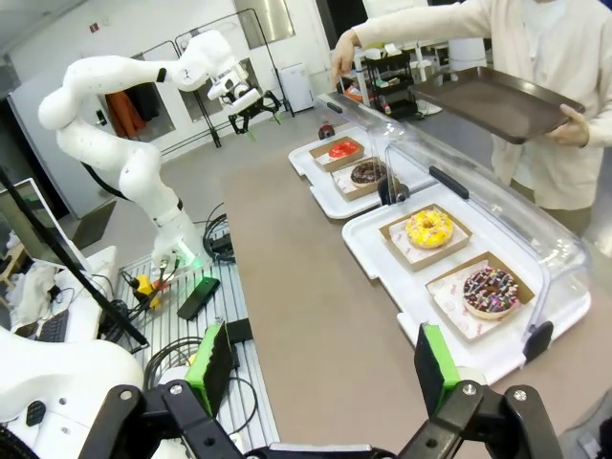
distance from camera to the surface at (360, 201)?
82.7 cm

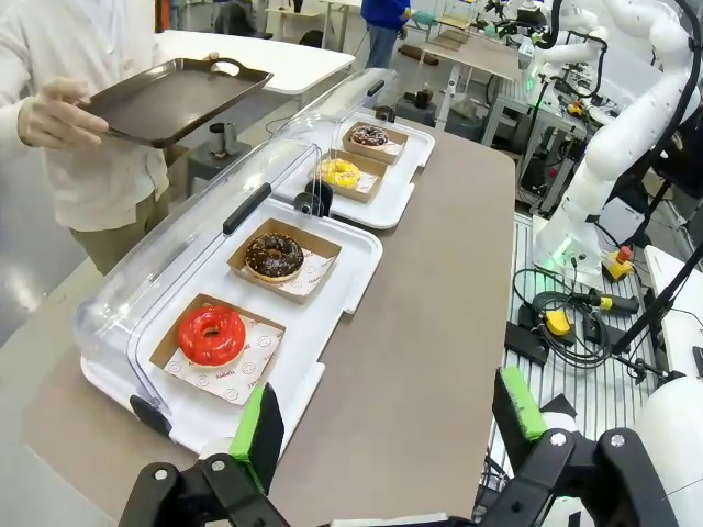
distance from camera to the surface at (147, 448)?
40.7 cm

